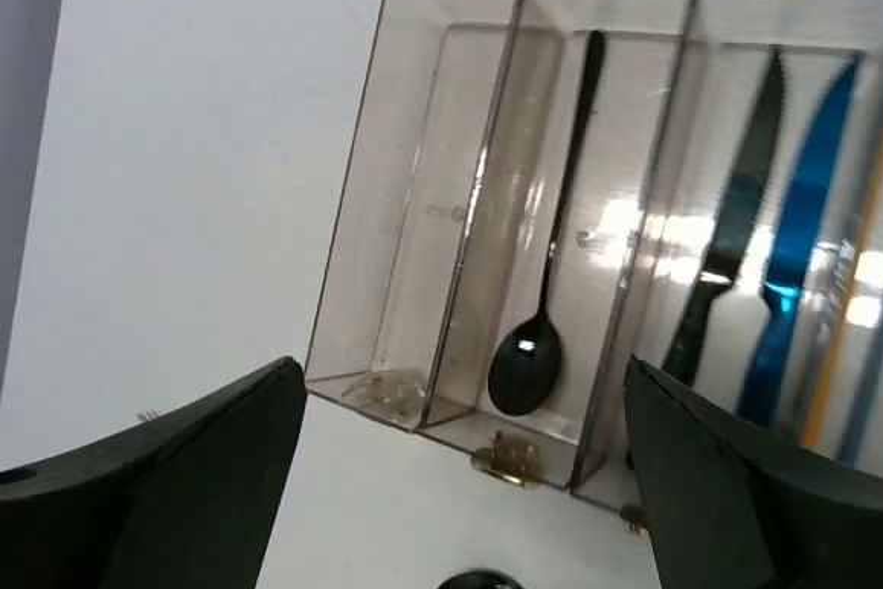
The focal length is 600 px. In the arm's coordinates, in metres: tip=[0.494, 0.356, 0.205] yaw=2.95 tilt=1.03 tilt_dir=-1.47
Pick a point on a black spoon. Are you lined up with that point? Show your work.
Black spoon: at (523, 374)
Going straight down, the gripper lands at: (604, 365)
Gap right in the image ~ -0.050 m
Gap up in the image ~ -0.006 m
Image right, in the arm's axes = (cos(yaw), sin(yaw)) = (cos(2.95), sin(2.95)) = (-0.982, 0.190)
Image up, in the arm's axes = (-sin(yaw), cos(yaw)) = (-0.190, -0.982)
Move = gap right * image right + gap up * image up = -0.050 * (-0.982, 0.190) + (-0.006) * (-0.190, -0.982) = (0.050, -0.004) m
Goal = tip + move = (0.494, 0.356) + (0.050, -0.004) = (0.544, 0.352) m
Distance to move = sqrt(0.050**2 + (-0.004)**2) = 0.050 m
Lined up (within 0.02 m)? 0.050 >= 0.02, so no
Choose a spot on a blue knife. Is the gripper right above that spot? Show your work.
Blue knife: at (809, 191)
Going straight down, the gripper lands at: (604, 365)
Gap right in the image ~ 0.089 m
Gap up in the image ~ 0.082 m
Image right, in the arm's axes = (cos(yaw), sin(yaw)) = (cos(2.95), sin(2.95)) = (-0.982, 0.190)
Image up, in the arm's axes = (-sin(yaw), cos(yaw)) = (-0.190, -0.982)
Move = gap right * image right + gap up * image up = 0.089 * (-0.982, 0.190) + 0.082 * (-0.190, -0.982) = (-0.103, -0.064) m
Goal = tip + move = (0.494, 0.356) + (-0.103, -0.064) = (0.391, 0.292) m
Distance to move = sqrt((-0.103)**2 + (-0.064)**2) = 0.121 m
Lined up (within 0.02 m)? 0.121 >= 0.02, so no
